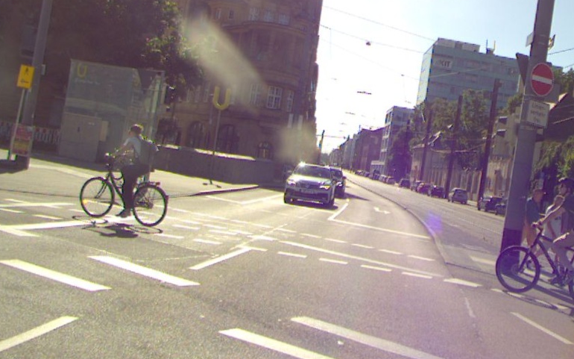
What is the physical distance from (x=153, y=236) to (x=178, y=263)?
2.98 metres

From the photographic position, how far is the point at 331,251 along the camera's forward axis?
1335 centimetres

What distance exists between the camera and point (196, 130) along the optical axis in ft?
237

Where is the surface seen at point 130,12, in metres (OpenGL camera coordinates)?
(-8.93, 9.32, -43.93)

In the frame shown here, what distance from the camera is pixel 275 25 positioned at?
2438 inches

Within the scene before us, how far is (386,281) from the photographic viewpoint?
1048 cm

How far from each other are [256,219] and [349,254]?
662 cm

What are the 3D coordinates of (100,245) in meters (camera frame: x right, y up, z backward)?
(-2.52, -0.86, -10.60)

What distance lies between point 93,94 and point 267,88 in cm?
3022

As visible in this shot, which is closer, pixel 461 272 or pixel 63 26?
pixel 461 272

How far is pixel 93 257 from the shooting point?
9.31 m

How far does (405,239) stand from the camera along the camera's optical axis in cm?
1911

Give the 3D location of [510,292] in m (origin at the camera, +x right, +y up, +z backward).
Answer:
(3.49, -1.70, -11.20)

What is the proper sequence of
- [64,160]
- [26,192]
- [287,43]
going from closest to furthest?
1. [26,192]
2. [64,160]
3. [287,43]

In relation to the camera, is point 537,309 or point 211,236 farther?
point 211,236

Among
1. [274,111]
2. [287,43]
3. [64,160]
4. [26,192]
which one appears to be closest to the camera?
[26,192]

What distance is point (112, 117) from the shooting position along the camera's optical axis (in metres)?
33.4

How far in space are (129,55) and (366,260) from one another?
34.9 meters

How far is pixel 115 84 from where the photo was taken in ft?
109

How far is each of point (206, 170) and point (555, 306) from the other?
28572mm

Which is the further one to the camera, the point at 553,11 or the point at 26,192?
the point at 26,192

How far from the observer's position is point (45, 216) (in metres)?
13.6

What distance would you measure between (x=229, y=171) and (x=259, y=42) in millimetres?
33674
